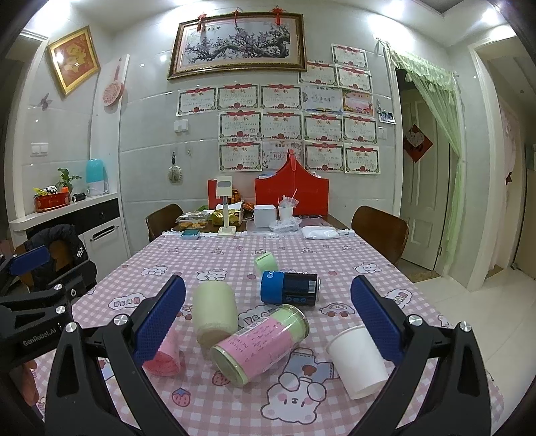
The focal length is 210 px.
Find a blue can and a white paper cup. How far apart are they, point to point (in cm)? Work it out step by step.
Blue can: pixel (280, 288), depth: about 37.2 cm
White paper cup: pixel (358, 361), depth: about 18.8 cm
Gap in the image plane: about 9.5 cm
Depth gap = 37.2 - 18.8 = 18.4 cm
Total distance = sqrt(gap in the image plane^2 + depth gap^2) = sqrt(9.5^2 + 18.4^2) = 20.7 cm
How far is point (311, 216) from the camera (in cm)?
111.8
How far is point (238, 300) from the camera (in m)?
0.41
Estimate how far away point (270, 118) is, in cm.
121.4
